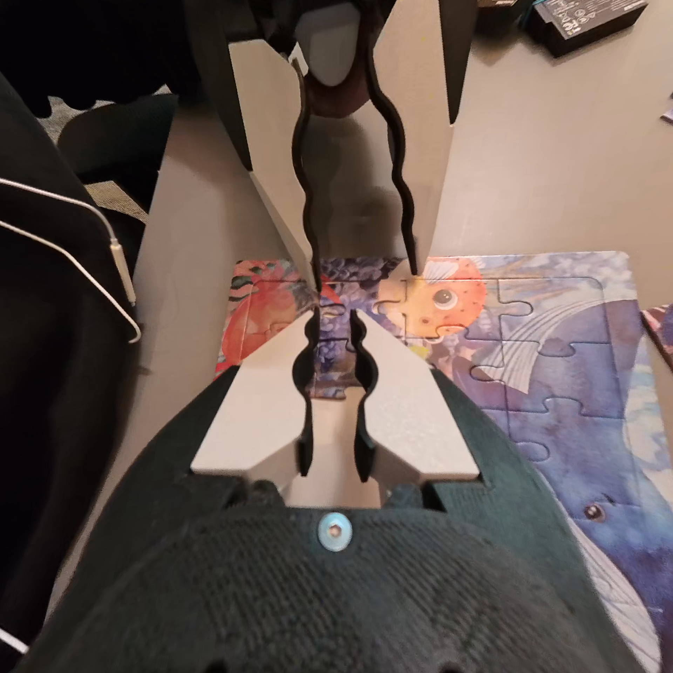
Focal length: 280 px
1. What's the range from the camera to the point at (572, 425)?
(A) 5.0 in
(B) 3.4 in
A
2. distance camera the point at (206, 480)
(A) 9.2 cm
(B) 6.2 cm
B
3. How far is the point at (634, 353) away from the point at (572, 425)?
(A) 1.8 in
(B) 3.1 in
A
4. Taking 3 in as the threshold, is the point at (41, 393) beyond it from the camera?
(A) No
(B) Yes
B
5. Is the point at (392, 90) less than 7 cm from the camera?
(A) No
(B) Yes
A
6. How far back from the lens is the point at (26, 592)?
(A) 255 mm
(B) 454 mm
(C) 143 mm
C
